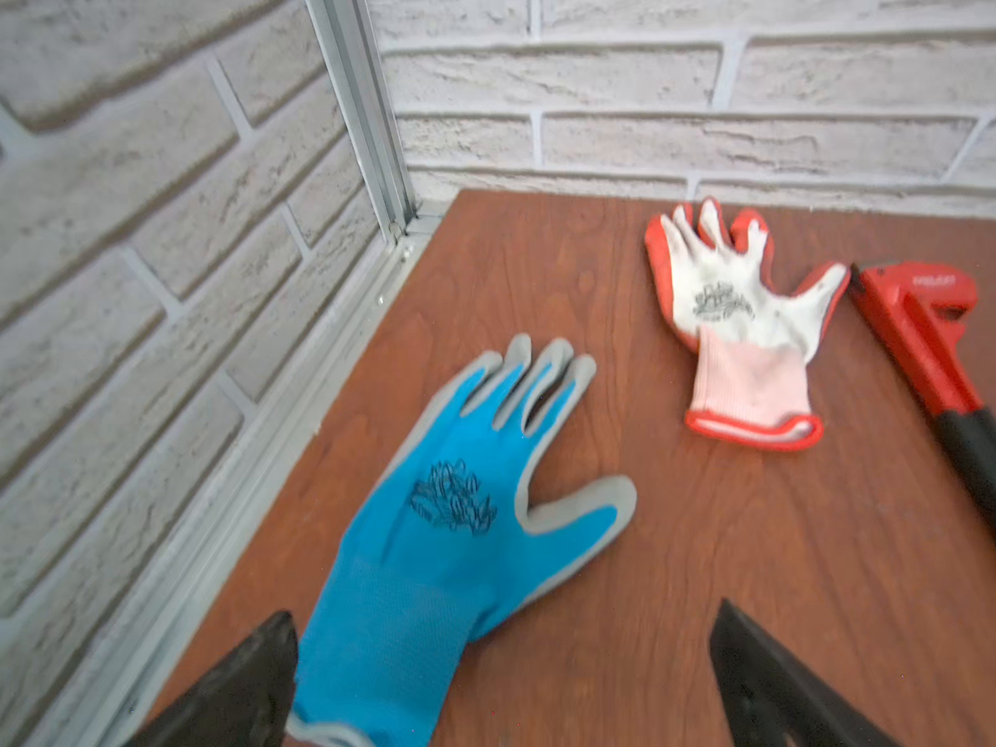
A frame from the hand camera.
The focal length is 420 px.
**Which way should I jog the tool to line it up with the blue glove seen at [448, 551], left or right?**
left

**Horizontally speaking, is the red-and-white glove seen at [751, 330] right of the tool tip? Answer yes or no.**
yes

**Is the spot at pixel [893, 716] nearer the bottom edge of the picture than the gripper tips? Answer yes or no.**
yes

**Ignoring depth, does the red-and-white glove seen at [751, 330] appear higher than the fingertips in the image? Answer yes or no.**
yes

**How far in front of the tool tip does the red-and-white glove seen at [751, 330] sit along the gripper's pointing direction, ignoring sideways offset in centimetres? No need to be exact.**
19 cm

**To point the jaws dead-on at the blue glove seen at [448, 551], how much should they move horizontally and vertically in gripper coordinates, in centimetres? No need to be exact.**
3 cm left, 7 cm down

